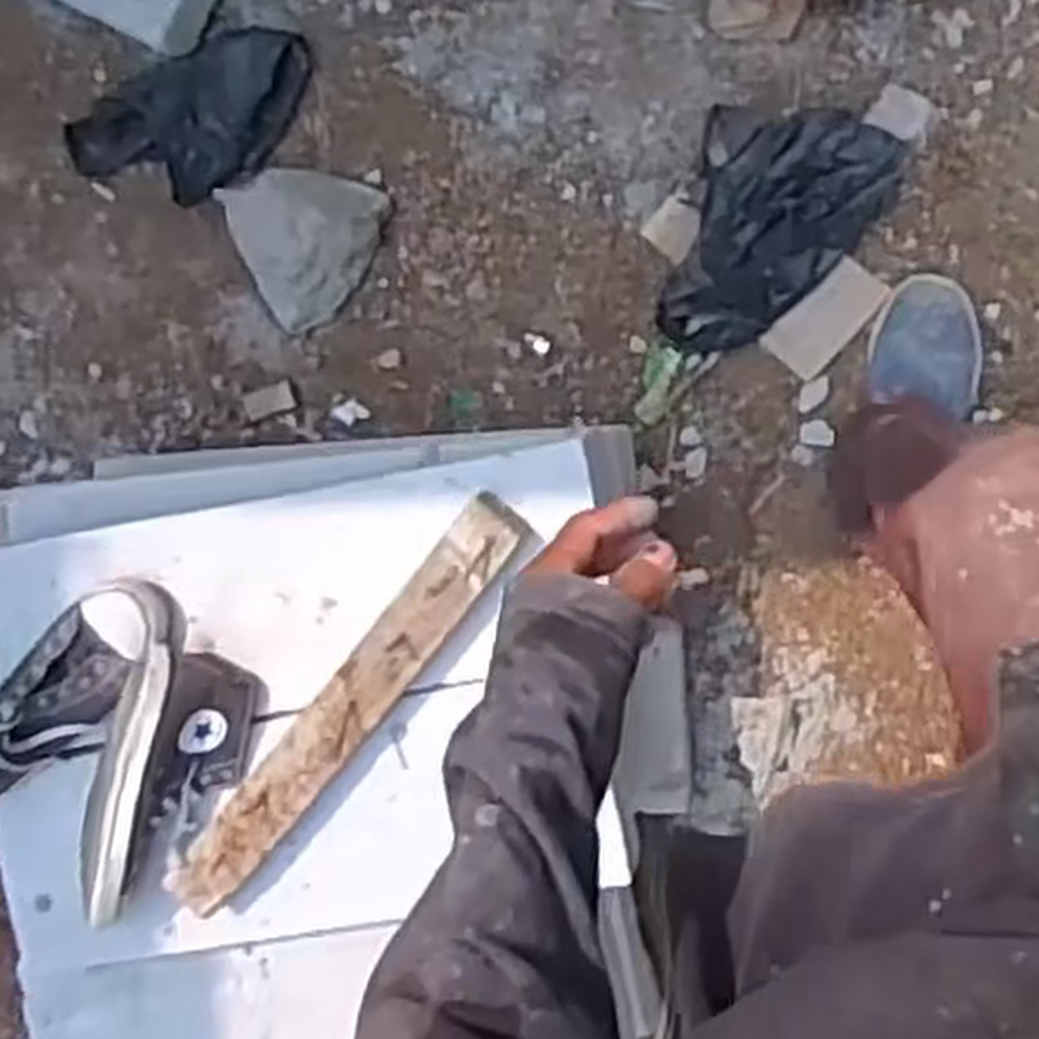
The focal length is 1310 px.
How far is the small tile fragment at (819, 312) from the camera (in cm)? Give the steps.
Edge pixels: (873, 273), (781, 366)
Actual span ≈ 13.4 cm
Span in the image = √((873 - 781)² + (366 - 273)²) = 131 px
Depth = focal length · actual span / span in the image = 1310 · 13.4 / 131 = 134.0 cm
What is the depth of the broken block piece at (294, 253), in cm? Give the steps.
Edge pixels: (218, 203), (391, 203)
Actual span ≈ 18.6 cm
Span in the image = 391 - 218 = 173 px
Depth = focal length · actual span / span in the image = 1310 · 18.6 / 173 = 140.8 cm
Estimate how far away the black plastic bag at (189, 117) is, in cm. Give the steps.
Edge pixels: (76, 171), (310, 46)
Actual span ≈ 28.6 cm
Span in the image = √((310 - 76)² + (171 - 46)²) = 265 px
Depth = focal length · actual span / span in the image = 1310 · 28.6 / 265 = 141.4 cm
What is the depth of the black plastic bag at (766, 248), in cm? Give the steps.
Edge pixels: (800, 109), (733, 353)
Actual span ≈ 25.8 cm
Span in the image = √((800 - 733)² + (353 - 109)²) = 253 px
Depth = focal length · actual span / span in the image = 1310 · 25.8 / 253 = 133.6 cm
